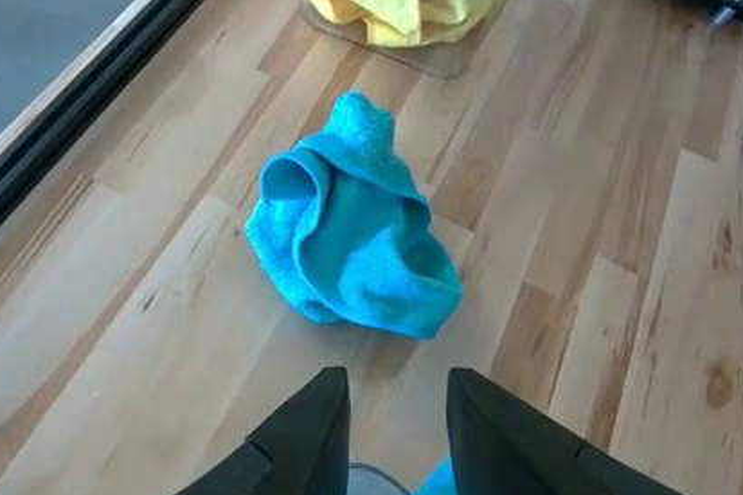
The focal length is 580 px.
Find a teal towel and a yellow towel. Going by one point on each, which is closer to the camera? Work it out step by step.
Teal towel: pixel (344, 245), depth: about 34.1 cm
Yellow towel: pixel (421, 4), depth: about 43.8 cm
Compare the depths: 34.1 < 43.8
Answer: teal towel
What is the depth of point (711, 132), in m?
0.507
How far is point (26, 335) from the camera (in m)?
0.341
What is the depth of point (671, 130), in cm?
50.0
